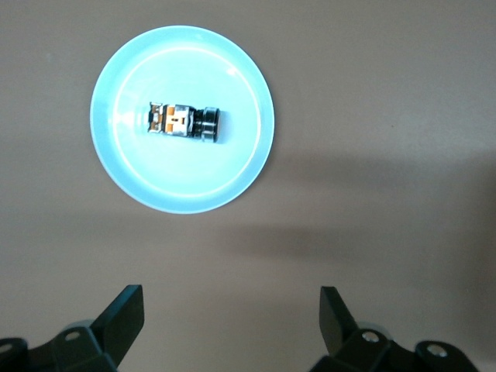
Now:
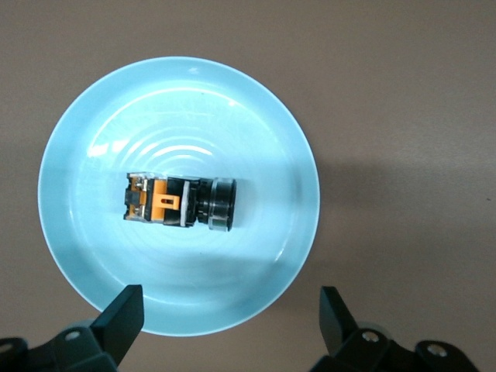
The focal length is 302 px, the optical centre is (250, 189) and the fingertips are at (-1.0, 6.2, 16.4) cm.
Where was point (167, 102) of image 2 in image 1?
[176, 57]
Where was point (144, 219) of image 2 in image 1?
[160, 132]
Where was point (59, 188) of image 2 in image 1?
[103, 116]
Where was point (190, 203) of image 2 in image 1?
[189, 120]
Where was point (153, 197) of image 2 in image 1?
[166, 117]
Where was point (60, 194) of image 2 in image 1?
[103, 119]
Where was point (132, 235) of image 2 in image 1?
[151, 146]
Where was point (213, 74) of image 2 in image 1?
[209, 39]
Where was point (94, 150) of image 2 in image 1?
[125, 91]
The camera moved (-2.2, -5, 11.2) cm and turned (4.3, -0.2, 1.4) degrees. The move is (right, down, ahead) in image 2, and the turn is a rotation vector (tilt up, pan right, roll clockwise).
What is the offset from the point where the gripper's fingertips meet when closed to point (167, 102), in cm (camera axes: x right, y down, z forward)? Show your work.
Match in image 1: (176, 57)
Lens distortion: small, but the shift is too small to rely on once the turn is undone
Estimated depth ≈ 20.5 cm
Right of the camera = (x − centre x) × depth / focal length = (167 − 250) × 20.5 / 302 = -5.6 cm
Down from the camera = (y − centre y) × depth / focal length = (102 − 189) × 20.5 / 302 = -5.9 cm
Offset = (right, down, depth) − fingertips = (-5.6, -5.9, 20.5) − (-1.0, 6.2, 16.4) = (-4.6, -12.1, 4.1) cm
Would the fingertips close on that exact spot? no
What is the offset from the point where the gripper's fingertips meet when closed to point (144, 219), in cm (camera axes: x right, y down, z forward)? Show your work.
Match in image 1: (160, 132)
Lens distortion: small
Without the rotation = (160, 132) rotated by (-4.3, 0.2, -1.4) degrees = (161, 157)
Shift in y = 157 − 219 = -62 px
Pixels from centre = 157 − 189 = -32 px
Depth = (focal length × move down − pixels from centre × move ahead) / shift = (302 × (-5) − (-32) × 11.2) / (-62) = (-1510 − (-358.4)) / (-62) = -1151.6 / (-62) = 18.6 cm
Right of the camera = (x − centre x) × depth / focal length = (144 − 250) × 18.6 / 302 = -6.5 cm
Down from the camera = (y − centre y) × depth / focal length = (219 − 189) × 18.6 / 302 = 1.8 cm
Offset = (right, down, depth) − fingertips = (-6.5, 1.8, 18.6) − (-1.0, 6.2, 16.4) = (-5.5, -4.4, 2.2) cm
Would the fingertips close on that exact spot? no
